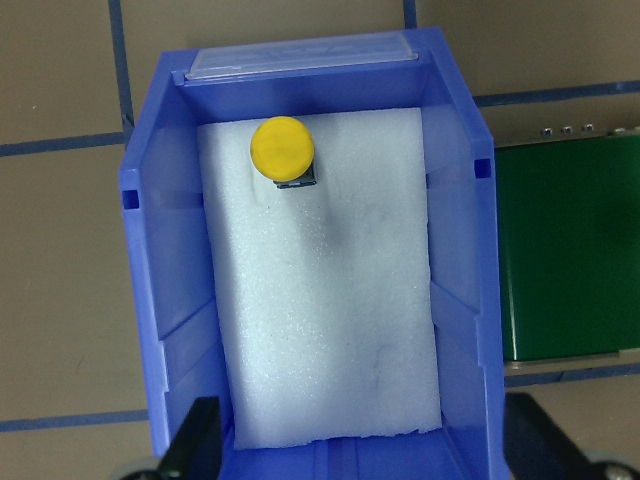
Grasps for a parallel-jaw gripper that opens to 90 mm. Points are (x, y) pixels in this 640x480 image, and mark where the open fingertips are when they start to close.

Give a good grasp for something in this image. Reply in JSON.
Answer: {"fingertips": [[248, 181], [324, 127]]}

